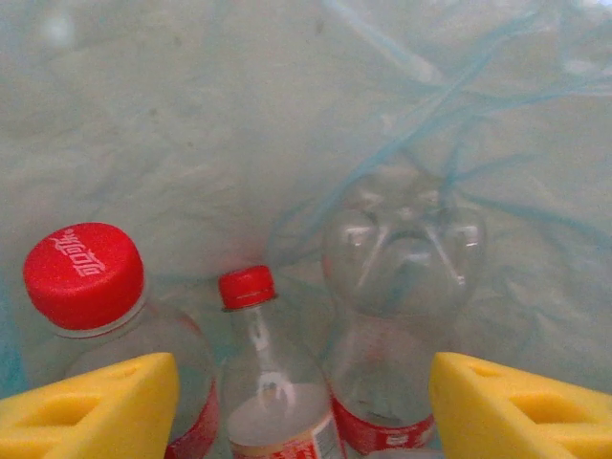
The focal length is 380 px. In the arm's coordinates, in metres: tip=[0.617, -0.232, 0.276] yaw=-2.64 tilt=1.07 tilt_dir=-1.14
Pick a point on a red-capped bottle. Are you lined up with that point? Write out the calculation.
Red-capped bottle: at (83, 273)
Spot straight below the gripper: (275, 433)
Error right in the image ≈ -0.059 m
Error up in the image ≈ 0.024 m
Image right, in the arm's axes = (cos(yaw), sin(yaw)) = (cos(-2.64), sin(-2.64)) = (-0.877, -0.481)
Image up, in the arm's axes = (-sin(yaw), cos(yaw)) = (0.481, -0.877)
Move = error right × image right + error up × image up = -0.059 × (-0.877, -0.481) + 0.024 × (0.481, -0.877) = (0.063, 0.007) m
Target = tip + move = (0.617, -0.232) + (0.063, 0.007) = (0.680, -0.225) m
Length of the move = √(0.063² + 0.007²) = 0.063 m
Lined up (within 0.02 m)? 0.063 ≥ 0.02, so no
